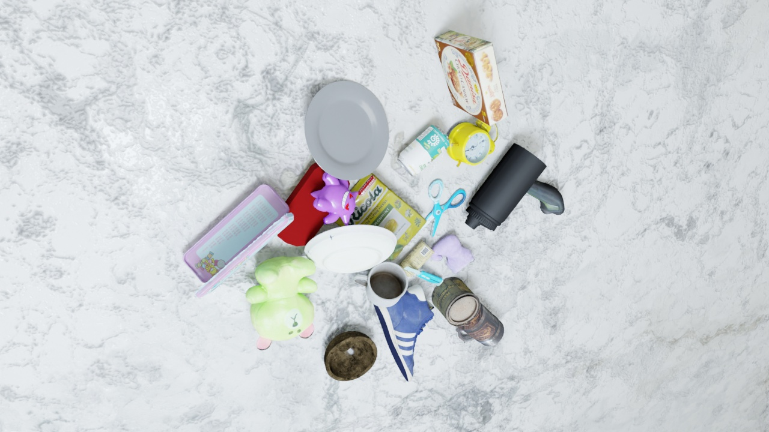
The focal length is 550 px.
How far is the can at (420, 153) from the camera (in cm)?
108.7
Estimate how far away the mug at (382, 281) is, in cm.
116.4
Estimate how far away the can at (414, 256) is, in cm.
120.7
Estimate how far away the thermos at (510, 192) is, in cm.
118.8
